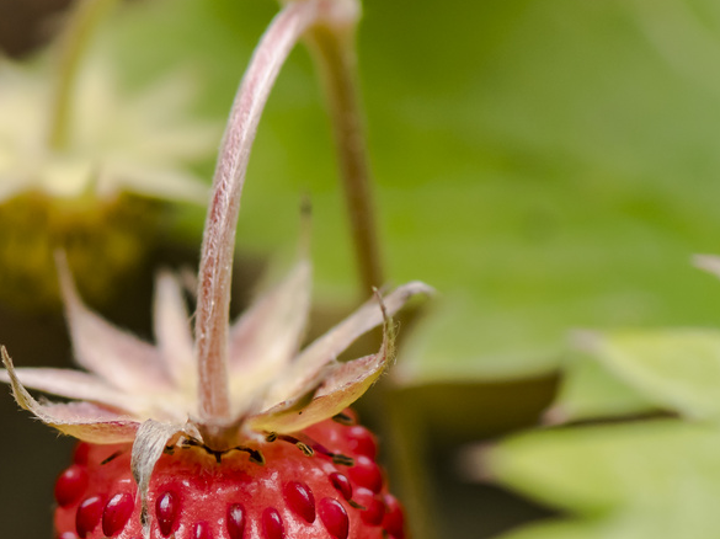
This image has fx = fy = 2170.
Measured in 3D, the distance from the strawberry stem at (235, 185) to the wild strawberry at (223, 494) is 1 cm.
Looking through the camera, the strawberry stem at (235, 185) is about 7 cm away.
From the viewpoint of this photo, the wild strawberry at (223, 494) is 7 cm away.
